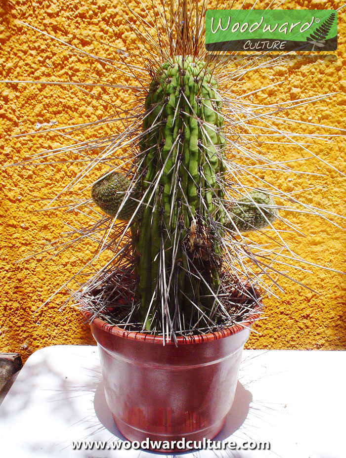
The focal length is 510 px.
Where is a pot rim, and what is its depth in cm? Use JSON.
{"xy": [179, 338], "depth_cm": 59.7}
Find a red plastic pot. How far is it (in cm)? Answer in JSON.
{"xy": [170, 381], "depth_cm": 61.5}
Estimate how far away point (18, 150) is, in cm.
91.9
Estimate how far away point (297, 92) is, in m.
0.910
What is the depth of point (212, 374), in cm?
63.2
